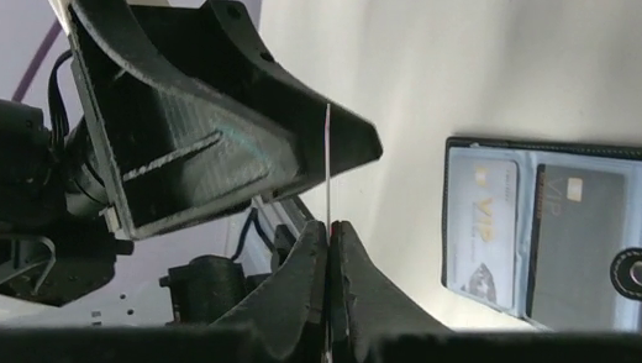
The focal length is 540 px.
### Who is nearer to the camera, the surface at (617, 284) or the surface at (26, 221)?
surface at (617, 284)

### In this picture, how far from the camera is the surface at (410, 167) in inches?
15.9

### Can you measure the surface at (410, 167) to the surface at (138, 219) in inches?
9.7

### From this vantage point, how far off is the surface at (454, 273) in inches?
13.7

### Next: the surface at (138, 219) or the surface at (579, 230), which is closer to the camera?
surface at (138, 219)

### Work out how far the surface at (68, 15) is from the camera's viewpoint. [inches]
8.4

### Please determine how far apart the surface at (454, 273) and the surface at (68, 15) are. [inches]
10.4

